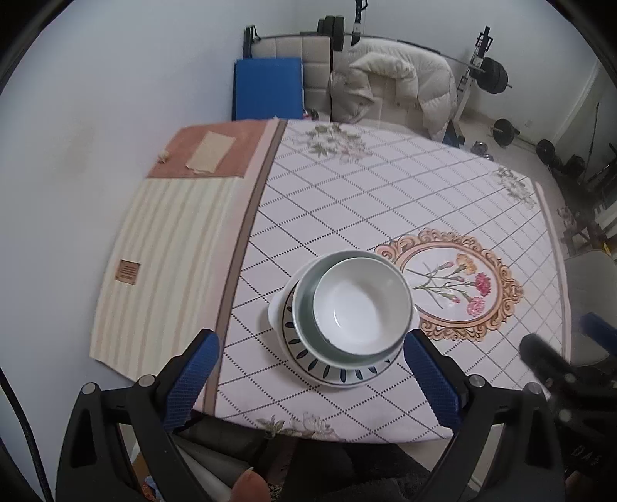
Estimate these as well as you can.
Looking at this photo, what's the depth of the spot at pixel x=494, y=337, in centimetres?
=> 34.1 cm
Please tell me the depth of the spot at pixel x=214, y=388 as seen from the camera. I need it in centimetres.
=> 33.3 cm
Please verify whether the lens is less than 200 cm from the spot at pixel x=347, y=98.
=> Yes
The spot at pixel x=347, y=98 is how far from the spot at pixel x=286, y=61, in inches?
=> 12.9 in
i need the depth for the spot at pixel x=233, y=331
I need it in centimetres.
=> 37.0 cm
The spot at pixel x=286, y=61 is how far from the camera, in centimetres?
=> 75.4 cm
